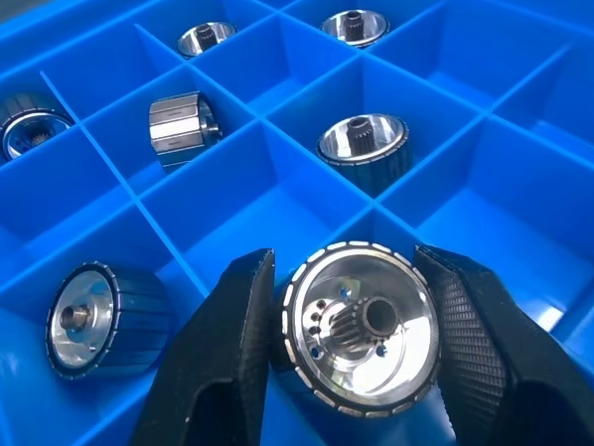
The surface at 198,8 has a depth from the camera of 8.3 in.
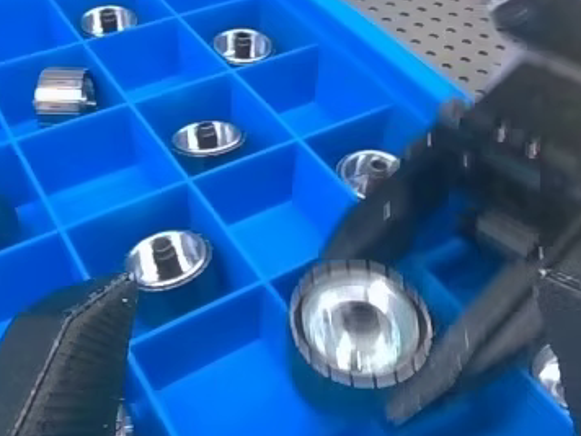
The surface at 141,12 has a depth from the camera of 14.4 in.
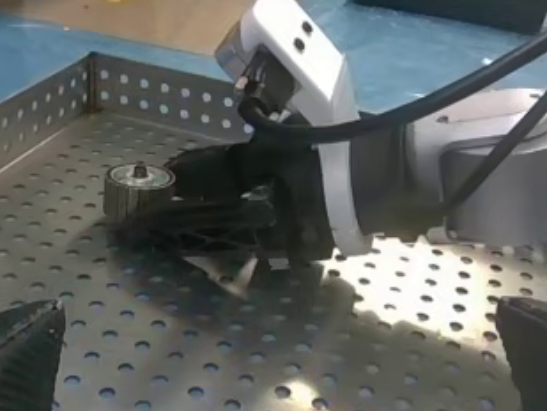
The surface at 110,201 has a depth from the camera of 13.3 in.
